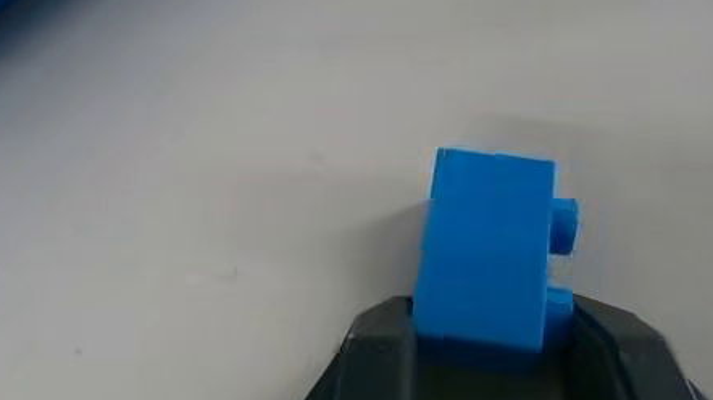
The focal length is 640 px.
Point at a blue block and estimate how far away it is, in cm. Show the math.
Pixel: (489, 260)
Edges: (422, 248), (548, 262)
Size in the image = √((548 - 422)² + (262 - 248)²) = 127 px
True size ≈ 1.8 cm
Distance = focal length × true size / size in the image = 640 × 1.8 / 127 = 9.1 cm
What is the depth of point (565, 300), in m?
0.09
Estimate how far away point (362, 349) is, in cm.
7.4
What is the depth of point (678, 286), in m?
0.11
